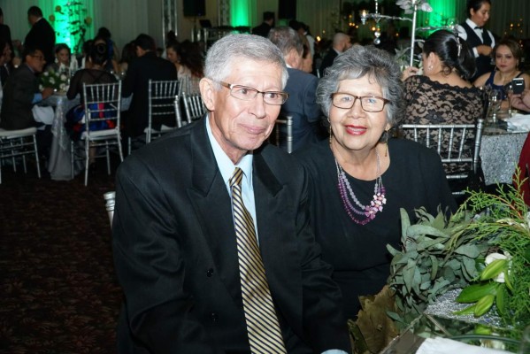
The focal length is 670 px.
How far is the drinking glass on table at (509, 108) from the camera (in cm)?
461.3
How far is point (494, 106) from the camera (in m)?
4.33
